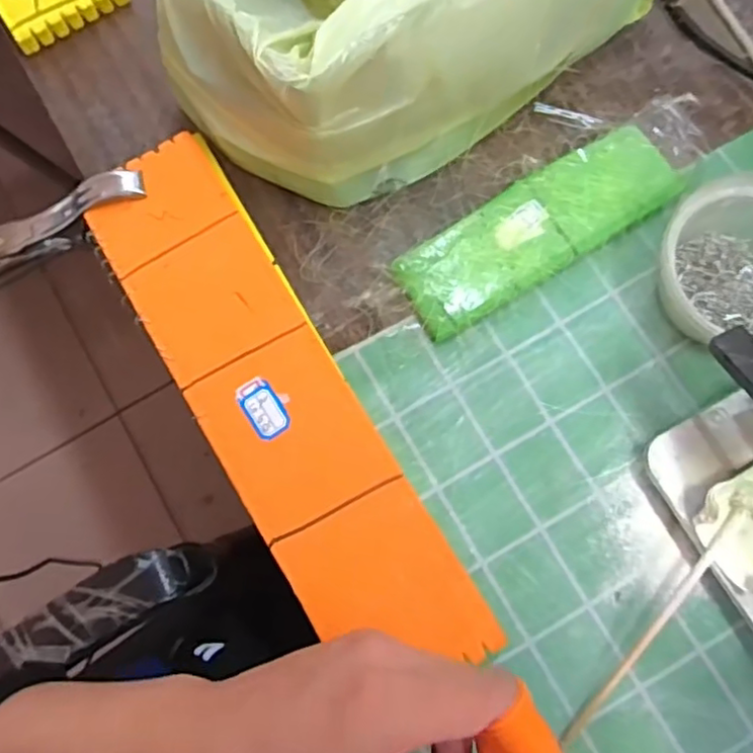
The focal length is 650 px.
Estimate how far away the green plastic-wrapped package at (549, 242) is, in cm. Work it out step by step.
Endpoints: (411, 305), (659, 151)
Real span ≈ 17.9 cm
Span in the image = √((659 - 411)² + (305 - 151)²) = 292 px
Depth = focal length · real span / span in the image = 650 · 17.9 / 292 = 39.8 cm
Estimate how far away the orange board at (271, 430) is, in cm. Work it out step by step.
Endpoints: (157, 145), (472, 662)
Real span ≈ 34.4 cm
Span in the image = √((472 - 157)² + (662 - 145)²) = 605 px
Depth = focal length · real span / span in the image = 650 · 34.4 / 605 = 37.0 cm
